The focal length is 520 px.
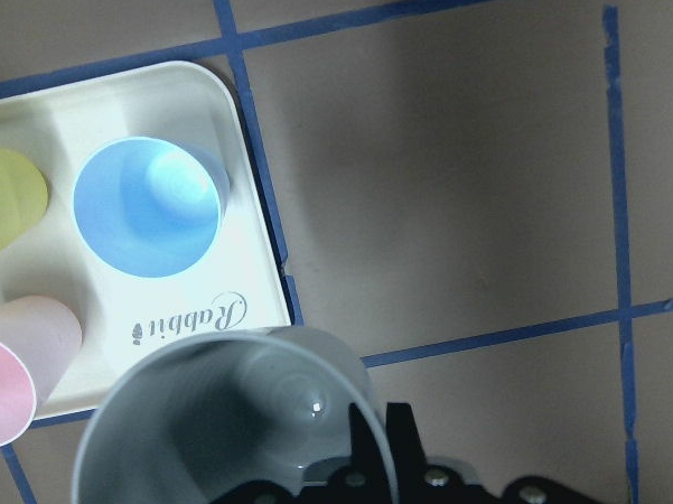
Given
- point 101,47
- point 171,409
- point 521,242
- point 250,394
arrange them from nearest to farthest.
point 171,409 < point 250,394 < point 101,47 < point 521,242

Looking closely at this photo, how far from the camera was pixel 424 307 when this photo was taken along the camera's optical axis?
0.342 m

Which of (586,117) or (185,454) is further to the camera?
(586,117)

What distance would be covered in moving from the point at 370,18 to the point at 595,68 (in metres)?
0.135

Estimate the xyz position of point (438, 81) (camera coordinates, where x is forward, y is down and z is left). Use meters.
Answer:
(0.303, -0.100, -0.060)

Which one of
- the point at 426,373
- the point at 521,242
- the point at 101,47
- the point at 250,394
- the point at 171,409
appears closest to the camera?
the point at 171,409

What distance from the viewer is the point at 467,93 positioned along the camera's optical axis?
0.305 meters

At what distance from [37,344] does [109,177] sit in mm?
101

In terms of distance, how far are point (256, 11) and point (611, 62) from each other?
208 mm

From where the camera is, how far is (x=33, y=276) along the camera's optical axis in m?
0.329

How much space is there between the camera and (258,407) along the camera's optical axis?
20.9cm

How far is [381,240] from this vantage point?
1.080 ft

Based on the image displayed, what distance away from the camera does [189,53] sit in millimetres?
298

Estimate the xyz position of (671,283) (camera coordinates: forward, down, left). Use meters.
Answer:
(0.339, 0.021, -0.220)

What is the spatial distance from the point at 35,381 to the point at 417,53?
277 millimetres

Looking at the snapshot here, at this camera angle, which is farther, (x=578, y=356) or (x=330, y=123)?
(x=578, y=356)

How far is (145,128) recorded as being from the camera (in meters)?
0.307

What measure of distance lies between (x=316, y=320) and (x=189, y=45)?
185mm

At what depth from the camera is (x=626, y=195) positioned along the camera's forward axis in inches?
12.71

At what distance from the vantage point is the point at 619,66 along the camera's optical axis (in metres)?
0.302

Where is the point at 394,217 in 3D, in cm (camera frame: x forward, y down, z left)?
(32.6, -2.1, -3.7)

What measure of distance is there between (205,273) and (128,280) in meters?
0.051

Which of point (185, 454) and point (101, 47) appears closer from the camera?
point (185, 454)
